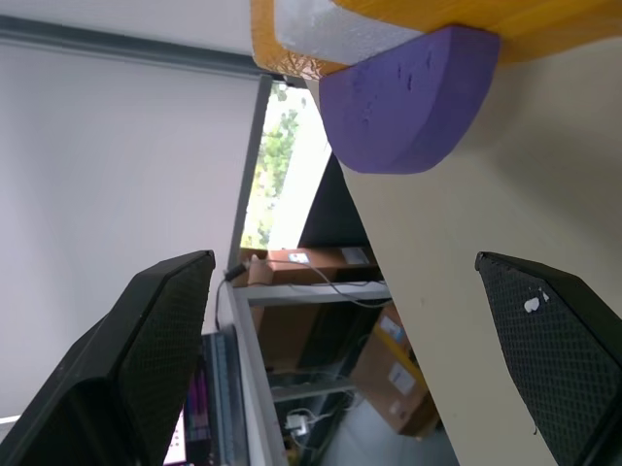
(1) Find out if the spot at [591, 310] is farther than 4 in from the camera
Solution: No
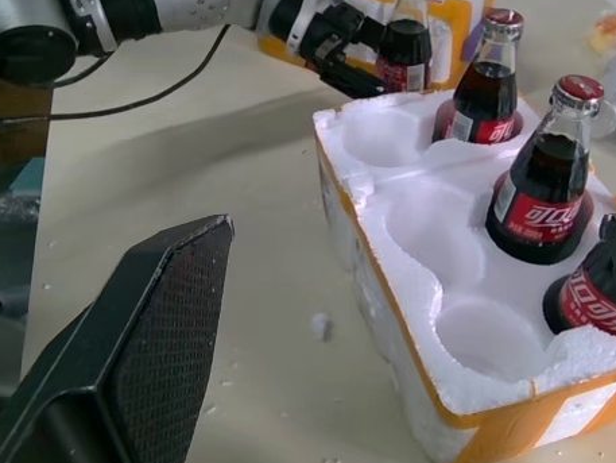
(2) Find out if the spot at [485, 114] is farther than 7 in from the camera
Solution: Yes
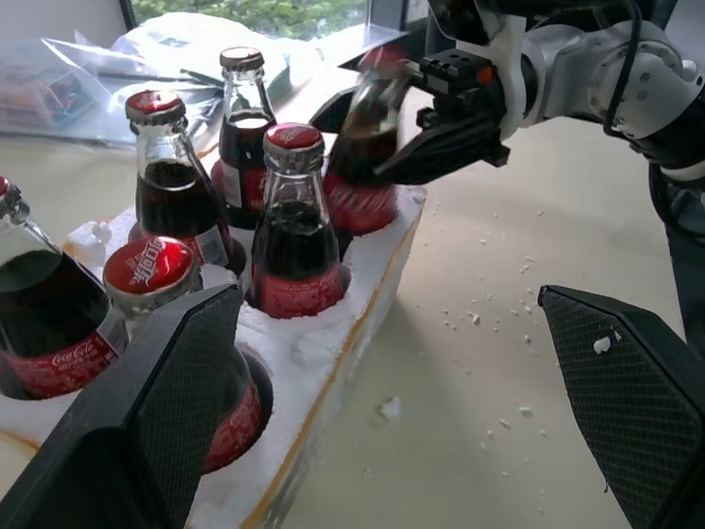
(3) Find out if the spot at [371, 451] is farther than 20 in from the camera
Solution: No
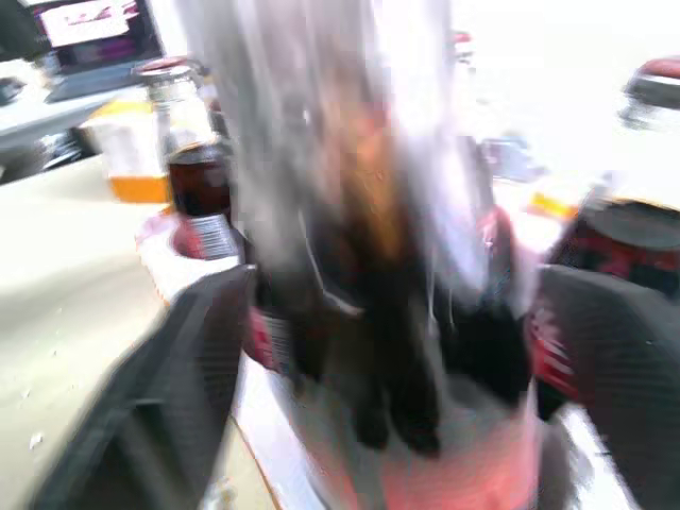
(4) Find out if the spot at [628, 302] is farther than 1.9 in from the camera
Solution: Yes
